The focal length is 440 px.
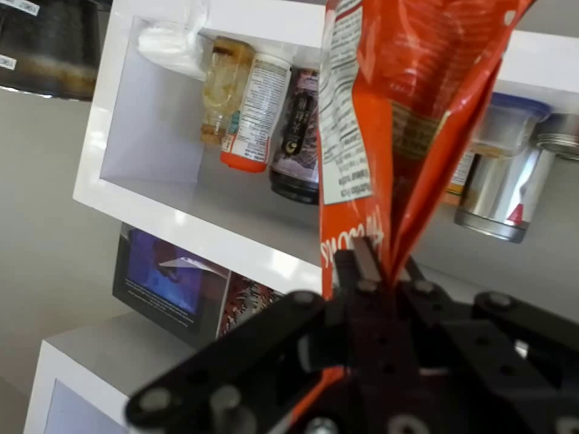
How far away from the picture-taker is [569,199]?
1.670ft

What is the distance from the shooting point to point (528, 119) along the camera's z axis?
0.399 metres

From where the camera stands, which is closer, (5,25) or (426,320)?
(426,320)

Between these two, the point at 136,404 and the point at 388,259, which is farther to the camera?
the point at 388,259

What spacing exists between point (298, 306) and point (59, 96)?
0.532 meters

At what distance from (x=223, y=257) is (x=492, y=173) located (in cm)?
30.4

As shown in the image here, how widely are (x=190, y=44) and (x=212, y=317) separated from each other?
324 millimetres

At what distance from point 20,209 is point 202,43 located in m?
0.591

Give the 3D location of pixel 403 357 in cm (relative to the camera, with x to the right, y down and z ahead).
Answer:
(2.4, 2.9, 9.2)

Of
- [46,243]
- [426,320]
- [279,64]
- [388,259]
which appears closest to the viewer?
[426,320]

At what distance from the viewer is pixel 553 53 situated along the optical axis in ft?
1.140

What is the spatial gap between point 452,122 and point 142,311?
0.575m

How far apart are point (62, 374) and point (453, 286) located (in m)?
0.513

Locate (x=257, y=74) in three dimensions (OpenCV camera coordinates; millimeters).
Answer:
(-37, -165, 512)

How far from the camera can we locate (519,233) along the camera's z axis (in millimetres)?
490

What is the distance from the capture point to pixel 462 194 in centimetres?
51.2

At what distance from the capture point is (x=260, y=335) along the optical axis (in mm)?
105

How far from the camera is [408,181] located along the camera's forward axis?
152 mm

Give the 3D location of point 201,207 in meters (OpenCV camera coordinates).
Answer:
(-0.107, -0.011, 0.535)

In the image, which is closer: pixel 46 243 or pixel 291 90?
pixel 291 90

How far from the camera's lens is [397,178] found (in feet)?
0.506

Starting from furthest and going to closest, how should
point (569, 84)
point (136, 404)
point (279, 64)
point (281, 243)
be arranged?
point (279, 64)
point (281, 243)
point (569, 84)
point (136, 404)

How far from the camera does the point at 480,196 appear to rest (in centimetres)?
49.1
